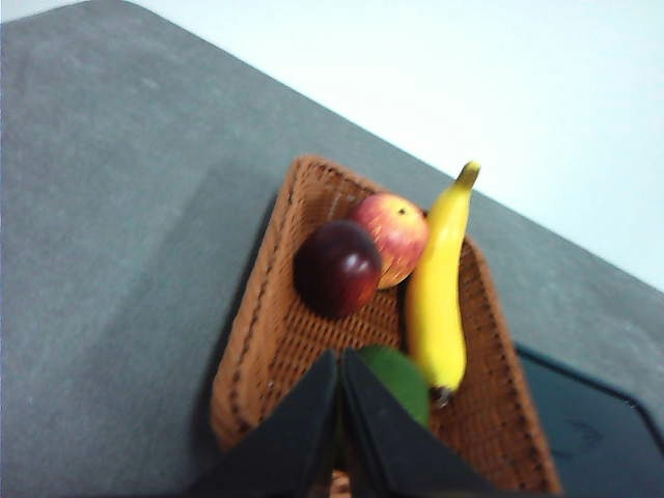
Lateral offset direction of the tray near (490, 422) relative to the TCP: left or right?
right
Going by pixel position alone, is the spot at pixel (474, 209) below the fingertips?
no
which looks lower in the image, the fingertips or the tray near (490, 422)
the tray near (490, 422)
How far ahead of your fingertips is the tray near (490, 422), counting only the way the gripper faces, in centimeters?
about 14.1 cm
